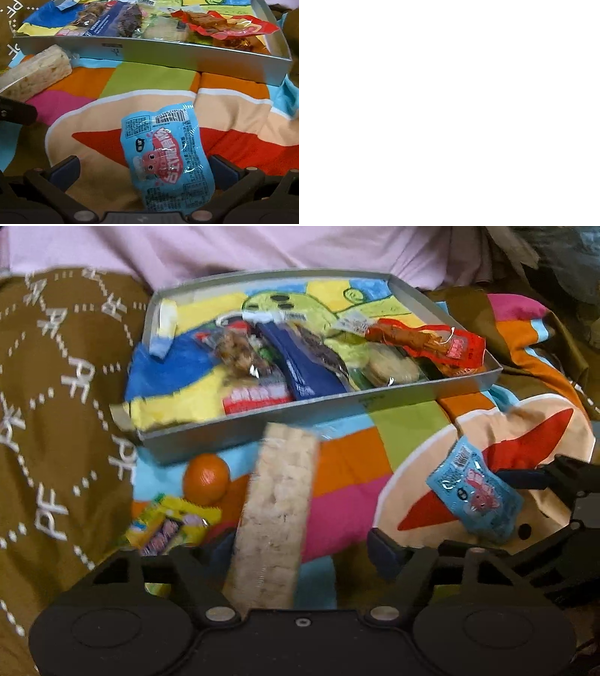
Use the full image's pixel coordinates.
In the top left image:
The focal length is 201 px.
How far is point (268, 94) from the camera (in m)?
0.165
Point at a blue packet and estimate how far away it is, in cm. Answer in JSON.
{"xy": [170, 161], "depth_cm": 14.2}
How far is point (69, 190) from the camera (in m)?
0.153
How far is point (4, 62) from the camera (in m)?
0.260
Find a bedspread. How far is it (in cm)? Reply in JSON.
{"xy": [155, 80], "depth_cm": 19.4}
